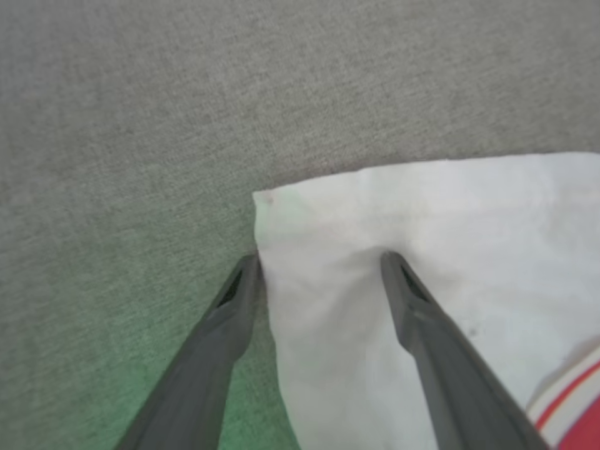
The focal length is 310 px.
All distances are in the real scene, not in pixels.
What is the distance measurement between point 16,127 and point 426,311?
0.497ft

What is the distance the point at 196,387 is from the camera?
0.07 meters

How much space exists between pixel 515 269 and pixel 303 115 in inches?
3.95

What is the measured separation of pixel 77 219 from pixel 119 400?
0.212ft

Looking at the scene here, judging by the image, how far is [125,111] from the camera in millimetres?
114

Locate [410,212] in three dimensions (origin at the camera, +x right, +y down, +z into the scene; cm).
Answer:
(4.1, -0.5, 11.0)

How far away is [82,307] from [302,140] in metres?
0.10

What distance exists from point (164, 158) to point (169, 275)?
42 mm

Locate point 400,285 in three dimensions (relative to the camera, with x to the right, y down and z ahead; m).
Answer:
(0.029, 0.017, 0.087)

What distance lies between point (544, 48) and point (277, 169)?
13.5cm

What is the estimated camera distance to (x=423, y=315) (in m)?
0.08

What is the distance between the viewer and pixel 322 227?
0.11m

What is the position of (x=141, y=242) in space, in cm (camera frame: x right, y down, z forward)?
(-5.6, 0.6, 11.3)

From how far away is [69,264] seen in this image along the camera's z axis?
0.11 metres

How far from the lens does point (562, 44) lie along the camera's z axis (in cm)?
12.6

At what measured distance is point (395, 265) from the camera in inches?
3.76

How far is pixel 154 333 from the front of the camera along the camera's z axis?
0.11 meters

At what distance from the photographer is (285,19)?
11.9cm
